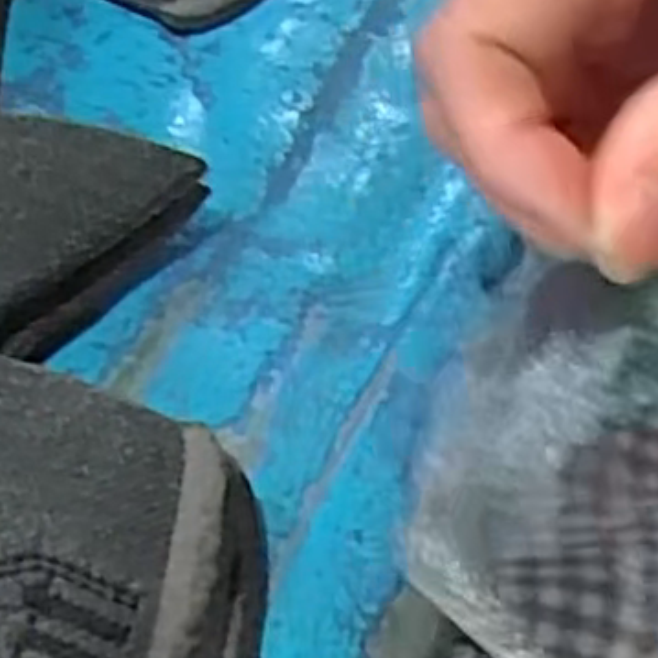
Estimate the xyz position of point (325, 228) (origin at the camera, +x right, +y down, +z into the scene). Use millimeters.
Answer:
(-1, -22, 273)

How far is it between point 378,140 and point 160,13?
0.061 metres

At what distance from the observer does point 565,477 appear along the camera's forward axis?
14.74 inches

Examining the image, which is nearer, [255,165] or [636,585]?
[255,165]

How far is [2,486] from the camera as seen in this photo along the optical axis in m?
0.205

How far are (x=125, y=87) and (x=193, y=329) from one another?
6.8 cm

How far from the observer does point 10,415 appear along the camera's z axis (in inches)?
8.37

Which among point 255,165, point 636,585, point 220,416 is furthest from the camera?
point 636,585

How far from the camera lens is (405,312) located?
26.4 cm

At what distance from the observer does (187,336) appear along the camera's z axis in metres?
0.248

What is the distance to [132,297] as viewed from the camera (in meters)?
0.250

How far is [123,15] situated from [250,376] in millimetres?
104

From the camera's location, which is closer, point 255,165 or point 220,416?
point 220,416

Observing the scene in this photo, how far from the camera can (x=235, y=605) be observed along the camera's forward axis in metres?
0.213

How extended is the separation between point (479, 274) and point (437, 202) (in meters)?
0.020

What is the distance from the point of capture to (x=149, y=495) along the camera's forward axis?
0.211m

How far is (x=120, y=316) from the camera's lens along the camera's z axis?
0.247m

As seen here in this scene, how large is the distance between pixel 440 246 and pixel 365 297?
0.023m

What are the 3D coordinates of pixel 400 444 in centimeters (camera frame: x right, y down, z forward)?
(1.3, 2.1, 24.5)

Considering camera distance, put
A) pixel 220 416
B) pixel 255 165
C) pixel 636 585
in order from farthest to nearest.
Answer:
pixel 636 585 > pixel 255 165 > pixel 220 416

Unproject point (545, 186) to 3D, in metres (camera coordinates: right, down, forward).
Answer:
(0.035, -0.024, 0.213)
